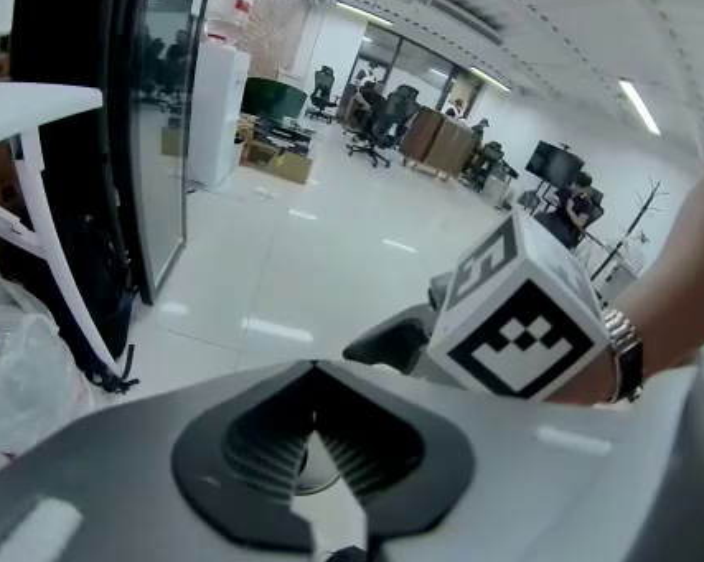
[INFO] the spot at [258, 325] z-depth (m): 0.878
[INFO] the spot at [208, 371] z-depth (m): 0.682
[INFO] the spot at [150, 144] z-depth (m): 0.428
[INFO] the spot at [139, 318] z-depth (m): 0.658
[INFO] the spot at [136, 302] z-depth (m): 0.684
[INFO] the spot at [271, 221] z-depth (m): 1.361
